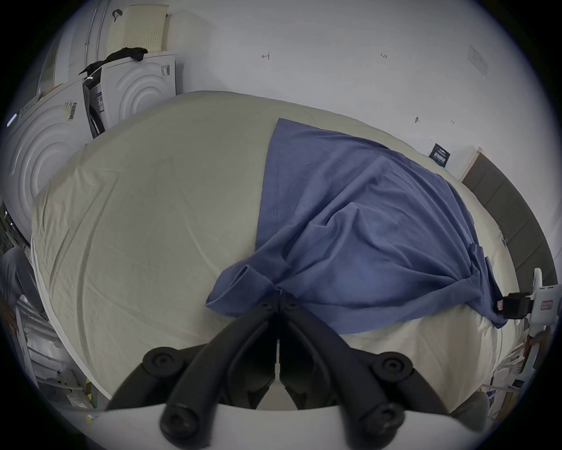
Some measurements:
### Can you tell how much farther the camera is from point x=313, y=176 than from point x=330, y=210? Reply in plain English.
Close to 1.6 inches.

### Can you tell how much farther the camera is from point x=357, y=140 than from point x=274, y=220? Reply in plain English.
Close to 7.4 inches.

### Can you tell how much farther the camera is from point x=277, y=128 than from point x=365, y=254? Reply in plain English.
Close to 6.9 inches.

### Give me the depth of point x=360, y=231. Reply in plain English.
The camera is 7.2 inches from point x=360, y=231.

